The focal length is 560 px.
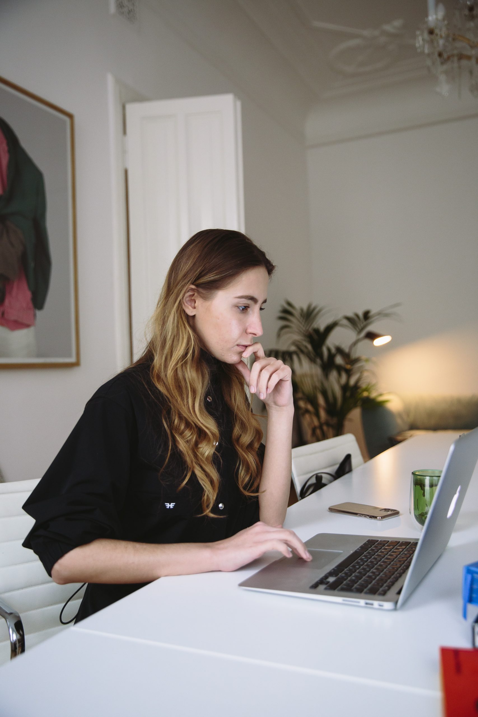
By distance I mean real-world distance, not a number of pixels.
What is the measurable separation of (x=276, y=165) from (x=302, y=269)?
1158 millimetres

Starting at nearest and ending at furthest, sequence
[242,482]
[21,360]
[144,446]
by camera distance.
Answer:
[144,446] → [242,482] → [21,360]

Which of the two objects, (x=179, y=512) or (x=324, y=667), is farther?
(x=179, y=512)

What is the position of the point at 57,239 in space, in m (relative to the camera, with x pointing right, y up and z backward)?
(-0.88, 0.58, -2.72)

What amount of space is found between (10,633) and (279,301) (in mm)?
4571

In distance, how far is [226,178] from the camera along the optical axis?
309 centimetres

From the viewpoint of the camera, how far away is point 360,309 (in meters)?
6.21

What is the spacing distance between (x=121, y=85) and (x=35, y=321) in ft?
5.04

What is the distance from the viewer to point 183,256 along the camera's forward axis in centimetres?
142

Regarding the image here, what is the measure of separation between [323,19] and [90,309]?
337 cm

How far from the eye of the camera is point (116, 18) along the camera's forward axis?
10.4 ft

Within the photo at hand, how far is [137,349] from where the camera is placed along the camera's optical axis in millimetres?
3043

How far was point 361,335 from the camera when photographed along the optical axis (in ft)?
20.1

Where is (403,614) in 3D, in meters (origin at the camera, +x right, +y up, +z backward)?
(0.23, -0.35, -0.77)

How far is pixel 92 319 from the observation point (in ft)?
9.74

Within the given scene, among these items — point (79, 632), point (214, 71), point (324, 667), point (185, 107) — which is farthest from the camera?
point (214, 71)

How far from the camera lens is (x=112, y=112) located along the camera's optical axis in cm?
310

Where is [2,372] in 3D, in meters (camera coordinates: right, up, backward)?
(-1.02, -0.06, -2.43)

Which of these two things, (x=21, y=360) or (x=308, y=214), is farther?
(x=308, y=214)

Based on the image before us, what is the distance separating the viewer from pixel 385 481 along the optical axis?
1800 mm

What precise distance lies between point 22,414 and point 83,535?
1.72 m

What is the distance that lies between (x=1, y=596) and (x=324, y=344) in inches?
175

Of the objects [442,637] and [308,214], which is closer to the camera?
[442,637]
